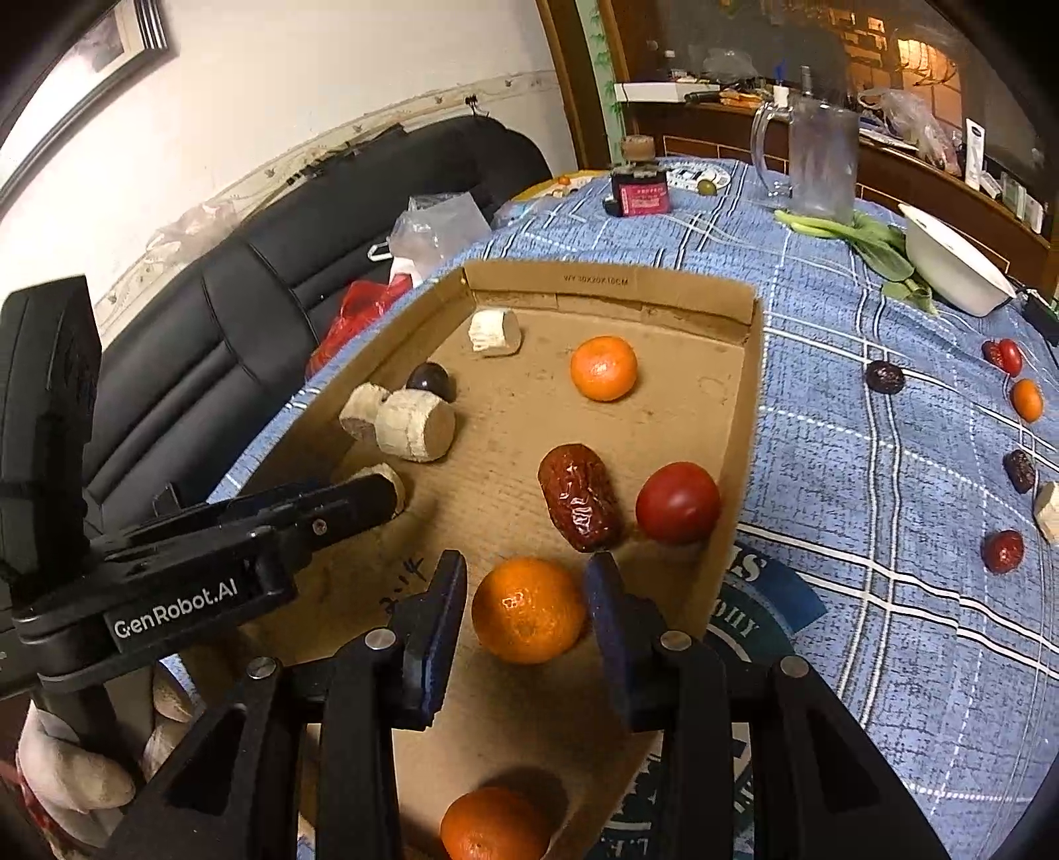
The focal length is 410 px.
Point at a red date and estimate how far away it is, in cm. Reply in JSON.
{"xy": [579, 497], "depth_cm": 14.6}
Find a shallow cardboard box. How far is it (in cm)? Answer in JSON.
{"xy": [615, 284], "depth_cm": 22.6}
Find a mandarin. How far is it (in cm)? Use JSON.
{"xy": [527, 610], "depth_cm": 11.5}
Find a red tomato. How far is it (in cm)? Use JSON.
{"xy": [678, 502], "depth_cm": 13.4}
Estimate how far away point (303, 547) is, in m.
0.10
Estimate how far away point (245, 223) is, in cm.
74.6
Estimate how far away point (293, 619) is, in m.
0.16
